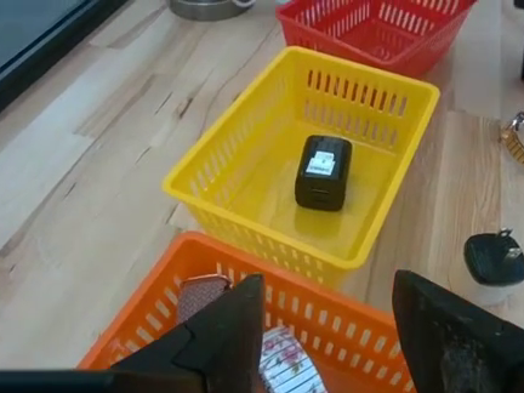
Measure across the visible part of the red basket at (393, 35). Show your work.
Actual size ~ 15.0 cm
Edge pixels: (286, 38), (453, 38)
Size in the image = 453 - 286 = 167 px
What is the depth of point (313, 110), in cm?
30.3
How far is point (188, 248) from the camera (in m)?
0.187
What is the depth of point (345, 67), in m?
0.270
